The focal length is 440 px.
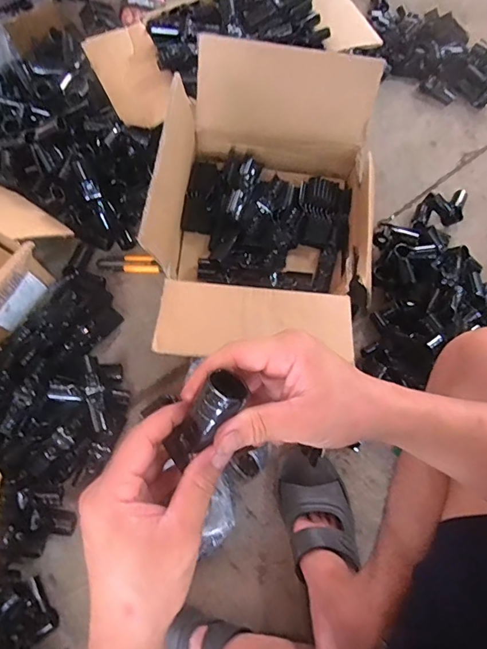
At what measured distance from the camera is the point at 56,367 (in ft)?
2.48

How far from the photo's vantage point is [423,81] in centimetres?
106.9

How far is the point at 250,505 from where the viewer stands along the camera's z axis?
2.362 feet

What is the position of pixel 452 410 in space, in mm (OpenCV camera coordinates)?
(158, 65, 337)

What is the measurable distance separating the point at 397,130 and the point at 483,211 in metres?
0.27

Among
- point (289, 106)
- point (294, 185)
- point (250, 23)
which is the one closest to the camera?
point (289, 106)

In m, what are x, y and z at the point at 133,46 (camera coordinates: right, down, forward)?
(-0.237, -0.601, 0.958)

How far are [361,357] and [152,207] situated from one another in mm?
446

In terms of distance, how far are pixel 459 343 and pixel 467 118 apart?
81.7 cm

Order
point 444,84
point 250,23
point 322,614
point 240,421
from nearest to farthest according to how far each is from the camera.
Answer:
point 240,421 → point 322,614 → point 250,23 → point 444,84

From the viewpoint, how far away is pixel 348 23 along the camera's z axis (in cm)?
96.0

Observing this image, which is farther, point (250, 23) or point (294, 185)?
point (250, 23)

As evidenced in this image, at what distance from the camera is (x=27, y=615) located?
64.2cm

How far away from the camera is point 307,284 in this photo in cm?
81.2

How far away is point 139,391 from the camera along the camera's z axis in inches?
30.90

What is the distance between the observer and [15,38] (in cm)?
102.8

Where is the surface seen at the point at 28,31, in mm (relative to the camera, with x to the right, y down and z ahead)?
(-499, -679, 1030)

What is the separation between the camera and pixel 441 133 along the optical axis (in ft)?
3.35

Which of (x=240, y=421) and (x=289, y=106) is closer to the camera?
(x=240, y=421)

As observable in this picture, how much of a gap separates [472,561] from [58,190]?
0.83m

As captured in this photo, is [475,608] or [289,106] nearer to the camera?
[475,608]

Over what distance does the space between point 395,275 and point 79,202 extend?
61.0 cm

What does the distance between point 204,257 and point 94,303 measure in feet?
0.71
